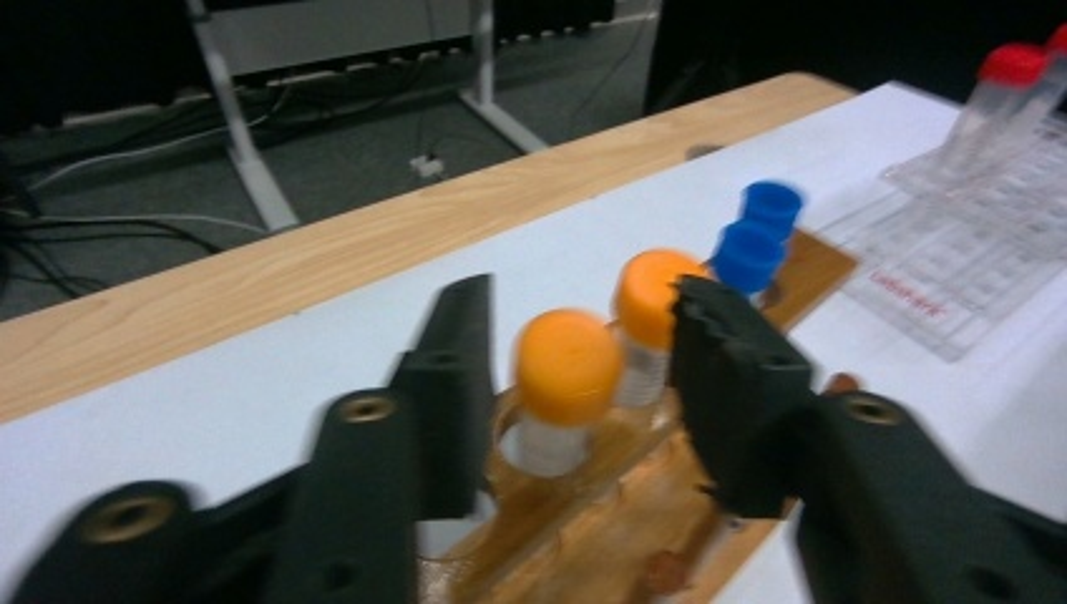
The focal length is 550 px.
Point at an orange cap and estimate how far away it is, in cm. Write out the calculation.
Position in the image: (567, 356)
Edge pixels: (569, 310), (569, 426)
Size in the image = 426 - 310 = 116 px
Physical size: about 2.1 cm
Depth = focal length * physical size / size in the image = 550 * 2.1 / 116 = 10.0 cm
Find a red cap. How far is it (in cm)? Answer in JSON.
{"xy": [1012, 66], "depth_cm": 24.0}
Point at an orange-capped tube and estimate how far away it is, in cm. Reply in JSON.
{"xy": [645, 293], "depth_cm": 11.4}
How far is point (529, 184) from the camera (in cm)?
41.4
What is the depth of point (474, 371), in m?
0.083
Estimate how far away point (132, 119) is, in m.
1.677
